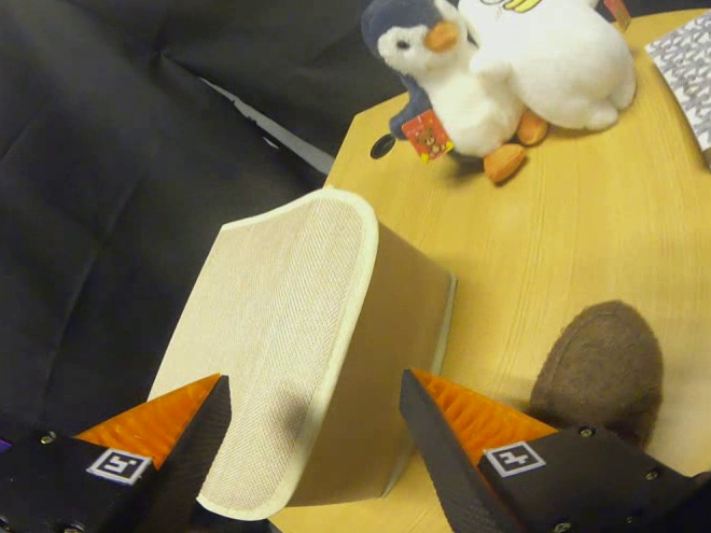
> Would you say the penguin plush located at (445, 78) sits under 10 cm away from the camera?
No
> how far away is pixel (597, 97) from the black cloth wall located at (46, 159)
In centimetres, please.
That's roughly 103.6 cm.
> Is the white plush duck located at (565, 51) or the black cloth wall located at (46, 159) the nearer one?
It's the white plush duck.
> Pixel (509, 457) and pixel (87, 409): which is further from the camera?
pixel (87, 409)
